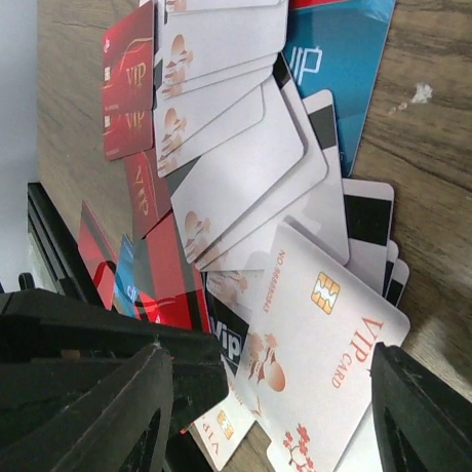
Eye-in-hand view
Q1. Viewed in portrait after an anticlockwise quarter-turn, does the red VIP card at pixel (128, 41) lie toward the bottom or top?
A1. bottom

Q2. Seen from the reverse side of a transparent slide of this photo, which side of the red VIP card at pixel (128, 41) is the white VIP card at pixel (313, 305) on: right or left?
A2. left

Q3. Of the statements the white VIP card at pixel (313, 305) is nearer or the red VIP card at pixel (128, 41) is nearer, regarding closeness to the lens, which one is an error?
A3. the red VIP card is nearer

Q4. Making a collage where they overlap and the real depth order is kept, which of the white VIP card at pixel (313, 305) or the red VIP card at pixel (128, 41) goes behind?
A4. the red VIP card

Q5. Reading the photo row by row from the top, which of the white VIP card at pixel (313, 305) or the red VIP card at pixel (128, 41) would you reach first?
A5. the red VIP card

